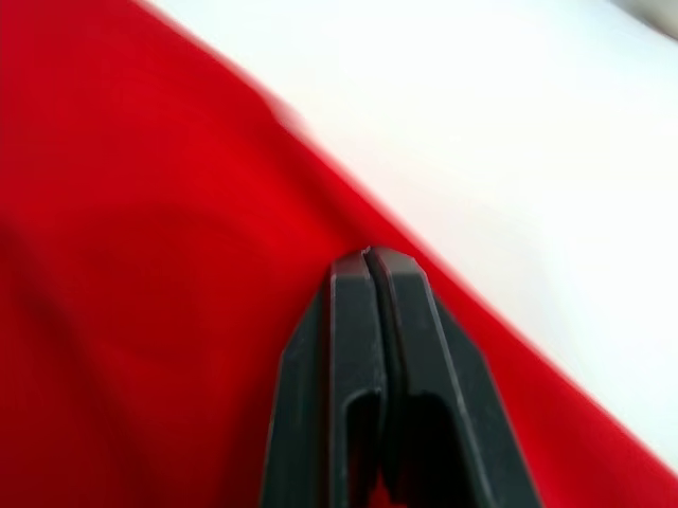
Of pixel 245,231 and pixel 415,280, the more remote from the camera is pixel 245,231.
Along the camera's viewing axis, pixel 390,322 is 64 millimetres out.
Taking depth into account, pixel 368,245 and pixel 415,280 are 28 millimetres apart.
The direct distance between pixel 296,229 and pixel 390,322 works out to 42 millimetres.
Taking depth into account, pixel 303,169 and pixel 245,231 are 21 millimetres apart.
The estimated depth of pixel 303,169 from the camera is 102 millimetres.
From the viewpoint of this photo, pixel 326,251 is 97 millimetres away.
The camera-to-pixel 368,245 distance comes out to 96 millimetres.
